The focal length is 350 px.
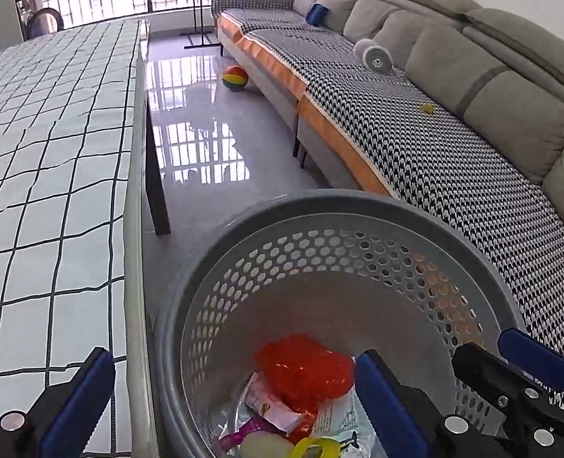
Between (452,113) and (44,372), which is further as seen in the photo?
(452,113)

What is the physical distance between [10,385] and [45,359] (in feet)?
0.085

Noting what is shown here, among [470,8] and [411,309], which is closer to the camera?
[411,309]

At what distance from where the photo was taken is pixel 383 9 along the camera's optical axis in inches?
61.02

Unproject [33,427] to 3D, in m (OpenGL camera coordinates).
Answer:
(-0.059, -0.047, -0.056)

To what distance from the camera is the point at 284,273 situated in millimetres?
320

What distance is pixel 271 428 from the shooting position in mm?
324

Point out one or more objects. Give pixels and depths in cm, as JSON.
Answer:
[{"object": "grey perforated basket", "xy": [348, 216], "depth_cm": 29.3}, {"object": "coloured ball", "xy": [235, 78], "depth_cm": 202.3}, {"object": "houndstooth cover", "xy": [460, 154], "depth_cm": 91.2}, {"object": "yellow plastic cup", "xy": [311, 457], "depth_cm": 32.3}, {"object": "pale round lid", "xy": [261, 454], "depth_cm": 29.6}, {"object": "red plastic bag", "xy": [303, 370], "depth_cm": 34.2}]

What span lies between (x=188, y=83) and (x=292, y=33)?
860 mm

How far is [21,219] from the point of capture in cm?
19.9

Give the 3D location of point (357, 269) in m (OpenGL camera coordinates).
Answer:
(0.073, -0.038, -0.326)

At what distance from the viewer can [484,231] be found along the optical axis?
26.62 inches

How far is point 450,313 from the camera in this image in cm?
27.8

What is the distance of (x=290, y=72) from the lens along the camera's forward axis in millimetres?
1255

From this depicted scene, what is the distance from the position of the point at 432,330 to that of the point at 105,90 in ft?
1.474

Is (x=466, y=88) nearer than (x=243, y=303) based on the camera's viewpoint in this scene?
No

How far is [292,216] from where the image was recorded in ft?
0.921

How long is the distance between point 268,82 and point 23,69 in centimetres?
129.5
